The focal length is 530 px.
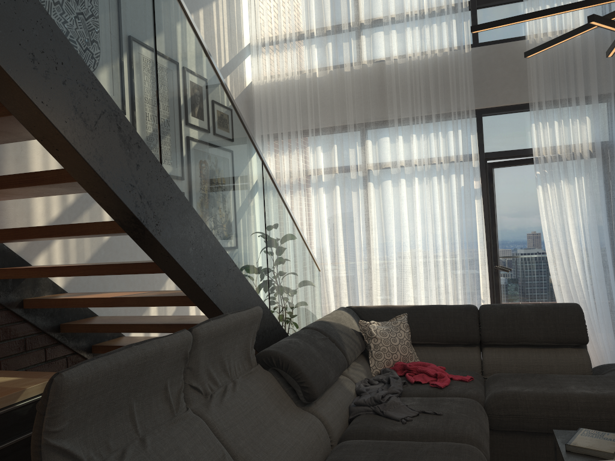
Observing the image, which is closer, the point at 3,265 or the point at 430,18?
the point at 3,265

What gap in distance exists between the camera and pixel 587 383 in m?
2.93

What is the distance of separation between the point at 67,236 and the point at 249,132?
117cm

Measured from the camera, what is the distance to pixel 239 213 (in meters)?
2.77

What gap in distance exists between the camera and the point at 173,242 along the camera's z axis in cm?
208

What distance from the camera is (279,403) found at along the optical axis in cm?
234

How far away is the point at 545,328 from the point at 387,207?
2348 mm

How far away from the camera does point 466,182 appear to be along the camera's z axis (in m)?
5.12

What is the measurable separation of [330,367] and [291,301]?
772mm

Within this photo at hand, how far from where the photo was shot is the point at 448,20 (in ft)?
17.1

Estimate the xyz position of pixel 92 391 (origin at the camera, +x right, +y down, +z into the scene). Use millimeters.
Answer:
(-567, 423, 1404)

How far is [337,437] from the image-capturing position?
8.11 ft

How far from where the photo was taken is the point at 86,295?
9.34 feet

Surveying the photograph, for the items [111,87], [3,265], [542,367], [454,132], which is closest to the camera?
[111,87]

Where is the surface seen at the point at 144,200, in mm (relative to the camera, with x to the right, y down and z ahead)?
(-585, -109, 1911)

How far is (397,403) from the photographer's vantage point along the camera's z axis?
262cm

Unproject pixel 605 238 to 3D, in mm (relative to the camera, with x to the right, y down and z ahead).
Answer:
(2648, 67, 4740)

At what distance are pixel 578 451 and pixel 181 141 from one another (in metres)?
2.09

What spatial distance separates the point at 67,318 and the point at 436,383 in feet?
7.12

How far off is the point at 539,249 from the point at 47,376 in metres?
4.61

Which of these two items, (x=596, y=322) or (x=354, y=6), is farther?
(x=354, y=6)

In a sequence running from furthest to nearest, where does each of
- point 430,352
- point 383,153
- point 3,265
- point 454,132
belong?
point 383,153 > point 454,132 > point 430,352 > point 3,265

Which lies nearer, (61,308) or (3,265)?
(3,265)
